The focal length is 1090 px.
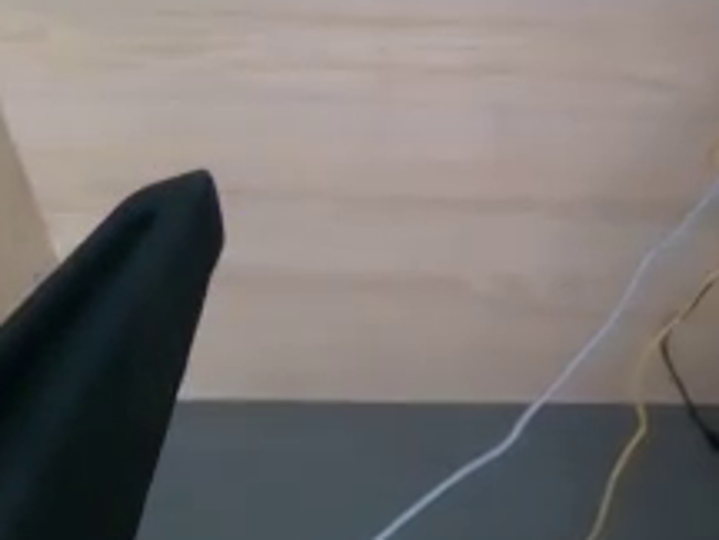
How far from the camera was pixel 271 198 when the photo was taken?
1.026m

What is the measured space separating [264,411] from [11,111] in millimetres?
415

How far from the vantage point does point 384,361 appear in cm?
118.4

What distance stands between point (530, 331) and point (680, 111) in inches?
12.38

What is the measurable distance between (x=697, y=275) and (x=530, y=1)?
13.88 inches

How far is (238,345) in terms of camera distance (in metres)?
1.187

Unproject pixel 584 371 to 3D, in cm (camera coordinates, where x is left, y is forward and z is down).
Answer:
(-24.2, 116.2, 11.1)

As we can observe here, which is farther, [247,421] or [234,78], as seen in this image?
[247,421]

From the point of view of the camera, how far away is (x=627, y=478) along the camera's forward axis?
1130mm

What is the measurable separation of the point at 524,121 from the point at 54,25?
0.380 metres

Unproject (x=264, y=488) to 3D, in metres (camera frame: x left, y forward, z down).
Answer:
(0.092, 1.164, 0.224)

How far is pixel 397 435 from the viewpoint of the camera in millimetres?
1187

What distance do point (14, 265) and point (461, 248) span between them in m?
0.392

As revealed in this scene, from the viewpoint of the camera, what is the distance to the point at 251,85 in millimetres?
934

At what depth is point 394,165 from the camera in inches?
38.52

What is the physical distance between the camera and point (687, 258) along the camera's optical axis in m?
1.021

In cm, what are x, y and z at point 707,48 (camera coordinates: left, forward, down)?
(-27.9, 84.9, -17.8)

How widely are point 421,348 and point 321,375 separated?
0.384 feet

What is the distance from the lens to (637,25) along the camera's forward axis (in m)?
0.842
